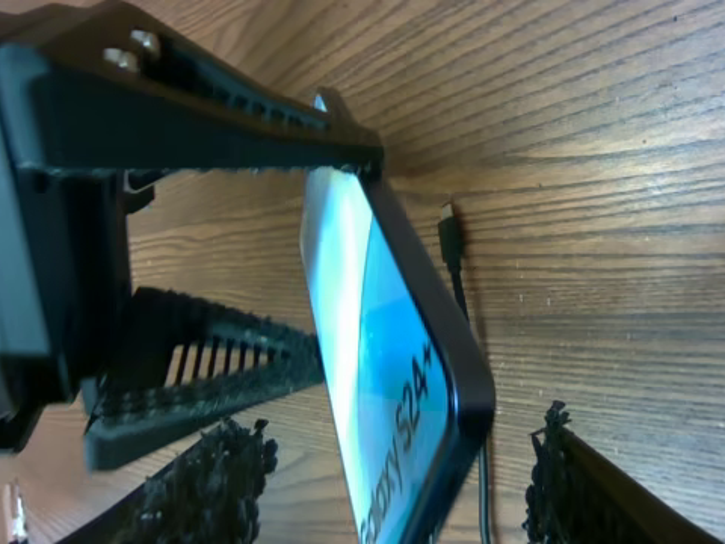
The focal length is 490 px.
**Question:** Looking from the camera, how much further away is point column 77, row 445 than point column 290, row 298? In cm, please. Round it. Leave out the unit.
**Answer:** 26

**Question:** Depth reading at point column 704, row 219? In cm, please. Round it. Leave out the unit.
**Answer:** 17

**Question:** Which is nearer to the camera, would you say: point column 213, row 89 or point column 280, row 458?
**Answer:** point column 213, row 89

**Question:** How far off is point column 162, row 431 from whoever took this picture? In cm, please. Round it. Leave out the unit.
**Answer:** 15

